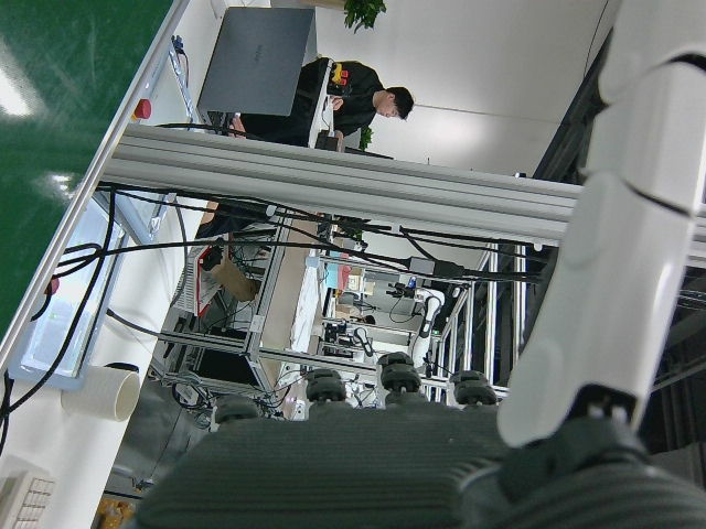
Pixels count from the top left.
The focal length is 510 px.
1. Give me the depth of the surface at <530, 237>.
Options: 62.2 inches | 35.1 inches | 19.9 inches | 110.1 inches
19.9 inches
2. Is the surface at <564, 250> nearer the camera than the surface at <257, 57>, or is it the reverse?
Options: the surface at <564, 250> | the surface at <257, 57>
the surface at <564, 250>
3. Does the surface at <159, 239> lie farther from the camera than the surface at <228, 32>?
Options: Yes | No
No
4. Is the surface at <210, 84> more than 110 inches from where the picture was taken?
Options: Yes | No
No
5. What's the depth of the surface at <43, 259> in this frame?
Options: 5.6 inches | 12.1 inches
12.1 inches
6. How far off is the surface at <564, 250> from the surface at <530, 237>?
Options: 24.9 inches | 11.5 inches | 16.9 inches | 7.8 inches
16.9 inches
